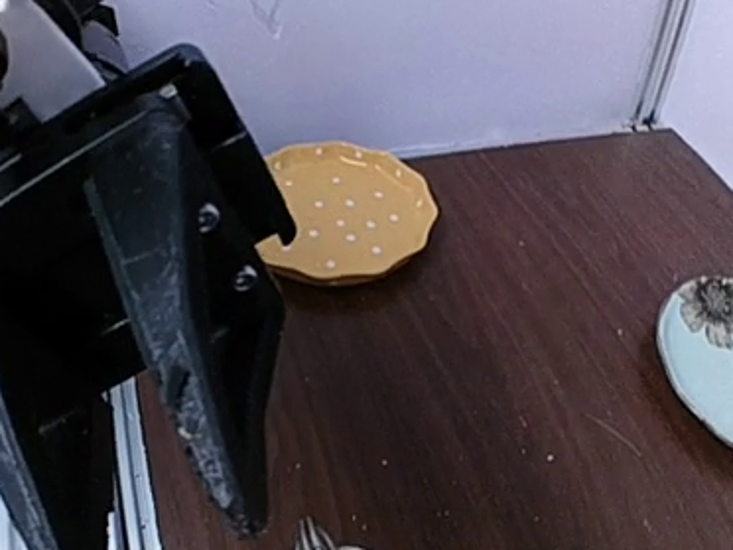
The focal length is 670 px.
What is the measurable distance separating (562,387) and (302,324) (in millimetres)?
219

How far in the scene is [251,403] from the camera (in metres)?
0.137

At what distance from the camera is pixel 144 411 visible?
0.478 metres

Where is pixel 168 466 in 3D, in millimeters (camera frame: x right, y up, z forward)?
(-139, -136, 448)

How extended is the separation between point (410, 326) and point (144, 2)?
387mm

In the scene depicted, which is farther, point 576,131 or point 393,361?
point 576,131

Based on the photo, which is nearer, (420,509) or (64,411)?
(64,411)

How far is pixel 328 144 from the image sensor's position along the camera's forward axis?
688 millimetres

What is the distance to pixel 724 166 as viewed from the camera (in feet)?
2.488

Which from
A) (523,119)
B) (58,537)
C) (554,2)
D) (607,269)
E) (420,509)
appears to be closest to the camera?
(58,537)

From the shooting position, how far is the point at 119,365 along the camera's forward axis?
0.542 feet

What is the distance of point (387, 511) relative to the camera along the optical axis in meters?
0.438

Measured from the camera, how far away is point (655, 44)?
805 millimetres

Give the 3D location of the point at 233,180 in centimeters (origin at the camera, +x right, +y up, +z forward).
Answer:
(-3.5, 2.5, 17.3)

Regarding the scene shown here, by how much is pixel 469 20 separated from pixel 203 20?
291mm

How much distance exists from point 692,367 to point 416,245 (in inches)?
10.58

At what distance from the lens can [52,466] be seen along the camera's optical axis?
0.113m

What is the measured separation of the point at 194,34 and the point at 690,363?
55.2cm

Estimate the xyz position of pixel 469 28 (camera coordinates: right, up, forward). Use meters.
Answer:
(0.120, 0.274, 0.711)

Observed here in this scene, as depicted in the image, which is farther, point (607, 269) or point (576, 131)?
point (576, 131)

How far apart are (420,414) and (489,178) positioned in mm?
307

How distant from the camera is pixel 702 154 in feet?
2.594

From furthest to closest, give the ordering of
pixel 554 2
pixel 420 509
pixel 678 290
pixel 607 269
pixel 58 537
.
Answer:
pixel 554 2
pixel 607 269
pixel 678 290
pixel 420 509
pixel 58 537
